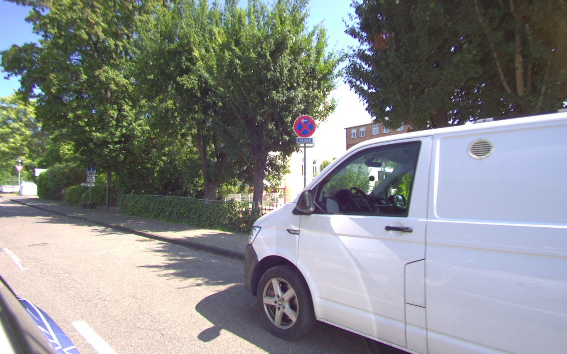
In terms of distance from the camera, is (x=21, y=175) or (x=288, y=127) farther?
(x=21, y=175)

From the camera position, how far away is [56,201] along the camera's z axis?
26917 millimetres

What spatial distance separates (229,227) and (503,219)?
330 inches

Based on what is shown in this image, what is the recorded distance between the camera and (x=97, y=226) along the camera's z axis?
1459cm

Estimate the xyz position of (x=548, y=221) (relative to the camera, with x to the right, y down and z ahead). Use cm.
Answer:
(156, 26, 170)

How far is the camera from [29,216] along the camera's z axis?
21335mm

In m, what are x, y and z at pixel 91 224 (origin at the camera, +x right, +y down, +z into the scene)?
(-9.77, 2.48, 15.30)

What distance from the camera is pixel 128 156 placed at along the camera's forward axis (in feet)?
50.0

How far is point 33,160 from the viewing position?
41926 mm

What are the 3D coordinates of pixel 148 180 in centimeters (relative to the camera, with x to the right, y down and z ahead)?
(-715, 23, 1607)

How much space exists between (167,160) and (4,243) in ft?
28.8

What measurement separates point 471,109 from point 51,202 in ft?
106

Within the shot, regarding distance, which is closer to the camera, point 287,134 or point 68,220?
point 287,134

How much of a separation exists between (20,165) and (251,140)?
45.9m

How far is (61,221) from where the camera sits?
1754 cm

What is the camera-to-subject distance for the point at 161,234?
11823 millimetres

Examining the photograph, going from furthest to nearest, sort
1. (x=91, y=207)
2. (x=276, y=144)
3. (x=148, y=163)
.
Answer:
(x=91, y=207)
(x=148, y=163)
(x=276, y=144)

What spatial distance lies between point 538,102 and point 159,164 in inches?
592

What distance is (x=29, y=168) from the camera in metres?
40.8

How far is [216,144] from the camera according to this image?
11.7m

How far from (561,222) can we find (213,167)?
12942 millimetres

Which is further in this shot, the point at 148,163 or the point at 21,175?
the point at 21,175

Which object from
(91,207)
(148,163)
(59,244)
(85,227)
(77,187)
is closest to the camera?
(59,244)
